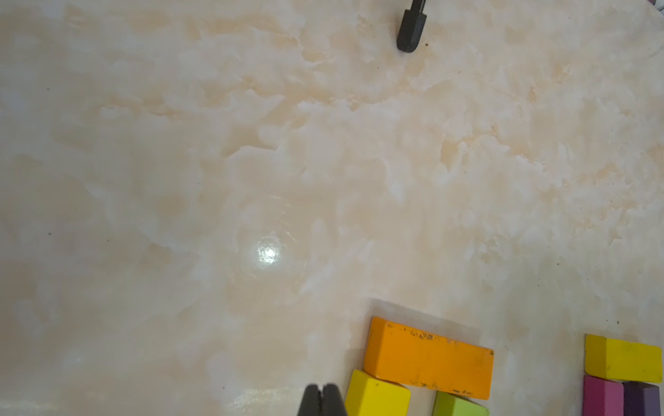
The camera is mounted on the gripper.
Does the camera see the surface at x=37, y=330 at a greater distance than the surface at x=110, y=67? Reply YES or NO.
NO.

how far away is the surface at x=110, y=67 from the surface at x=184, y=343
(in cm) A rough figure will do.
12 centimeters.

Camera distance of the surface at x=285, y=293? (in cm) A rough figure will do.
16 centimeters.

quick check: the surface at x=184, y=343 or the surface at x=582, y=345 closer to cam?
The surface at x=184, y=343.

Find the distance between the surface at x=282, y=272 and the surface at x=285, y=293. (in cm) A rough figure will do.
1 centimeter.

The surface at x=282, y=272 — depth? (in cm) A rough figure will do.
16 centimeters.

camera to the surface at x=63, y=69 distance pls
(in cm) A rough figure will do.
13 centimeters.

